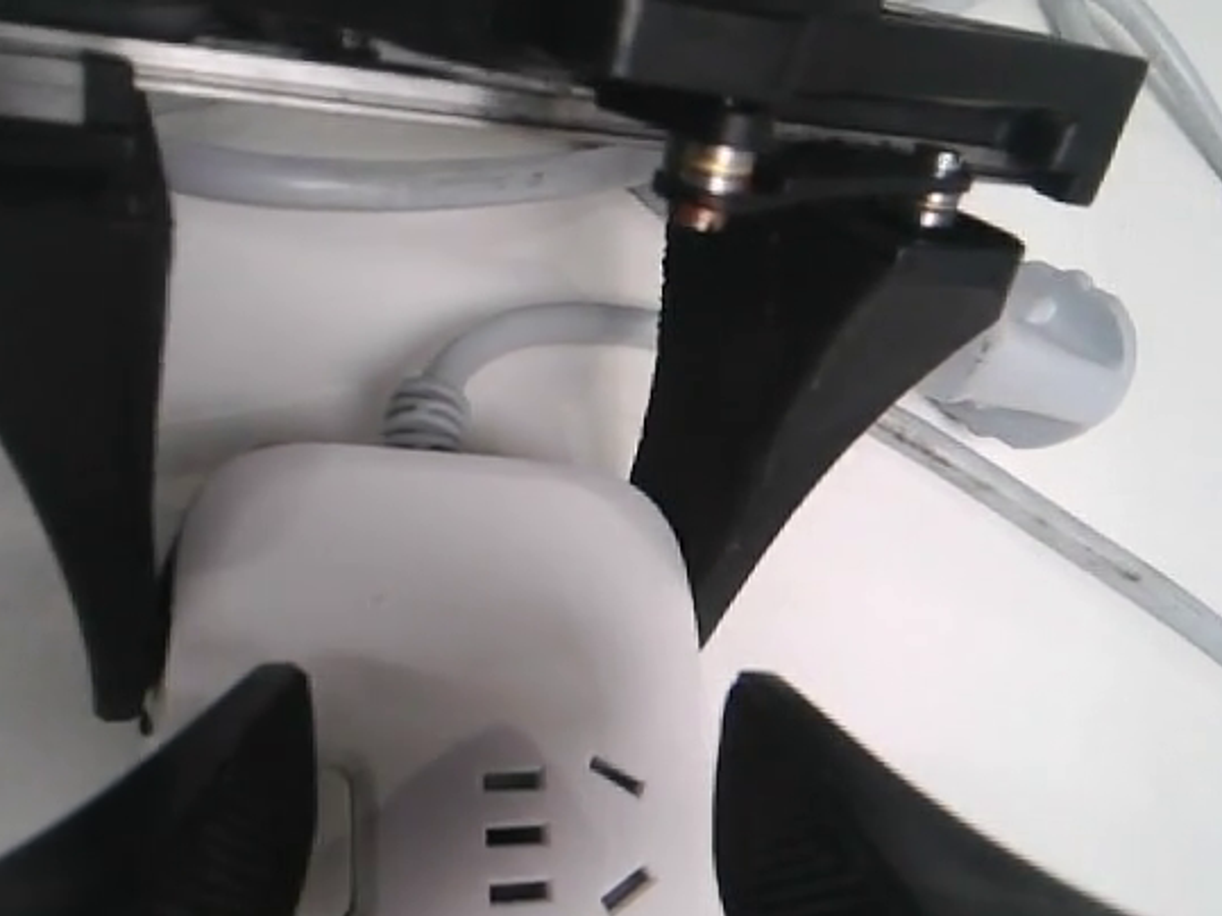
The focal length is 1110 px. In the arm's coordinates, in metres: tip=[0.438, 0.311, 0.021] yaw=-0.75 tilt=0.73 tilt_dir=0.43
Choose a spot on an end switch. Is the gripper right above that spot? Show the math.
End switch: pixel (332, 851)
Going straight down, the gripper lands at: (468, 816)
Error right in the picture ≈ -0.016 m
Error up in the picture ≈ -0.004 m
Picture right, in the arm's axes = (cos(yaw), sin(yaw)) = (cos(-0.75), sin(-0.75)) = (0.732, -0.682)
Picture up, in the arm's axes = (-sin(yaw), cos(yaw)) = (0.682, 0.732)
Move = error right · picture right + error up · picture up = -0.016 · (0.732, -0.682) + (-0.004) · (0.682, 0.732) = (-0.014, 0.008) m
Goal = tip + move = (0.438, 0.311) + (-0.014, 0.008) = (0.424, 0.319) m
Distance to move = √((-0.014)² + 0.008²) = 0.016 m
Lined up (within 0.02 m)? 0.016 < 0.02, so yes
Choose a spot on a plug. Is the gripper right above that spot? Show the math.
Plug: pixel (1037, 352)
Going straight down, the gripper lands at: (468, 816)
Error right in the picture ≈ 0.107 m
Error up in the picture ≈ 0.083 m
Picture right, in the arm's axes = (cos(yaw), sin(yaw)) = (cos(-0.75), sin(-0.75)) = (0.732, -0.682)
Picture up, in the arm's axes = (-sin(yaw), cos(yaw)) = (0.682, 0.732)
Move = error right · picture right + error up · picture up = 0.107 · (0.732, -0.682) + 0.083 · (0.682, 0.732) = (0.135, -0.012) m
Goal = tip + move = (0.438, 0.311) + (0.135, -0.012) = (0.573, 0.299) m
Distance to move = √(0.135² + (-0.012)²) = 0.136 m
Lined up (within 0.02 m)? 0.136 ≥ 0.02, so no
